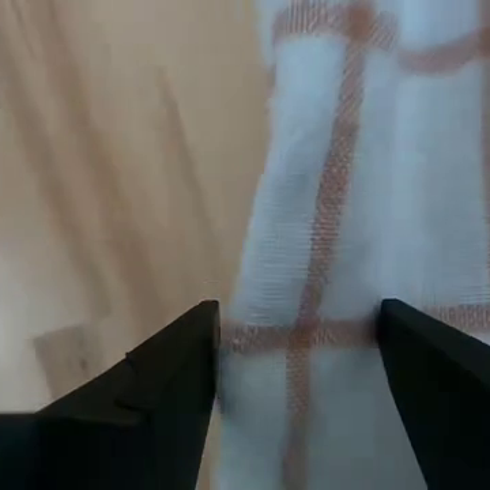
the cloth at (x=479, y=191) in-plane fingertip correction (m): right: 0.05, then up: 0.03
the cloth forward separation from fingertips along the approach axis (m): 0.02
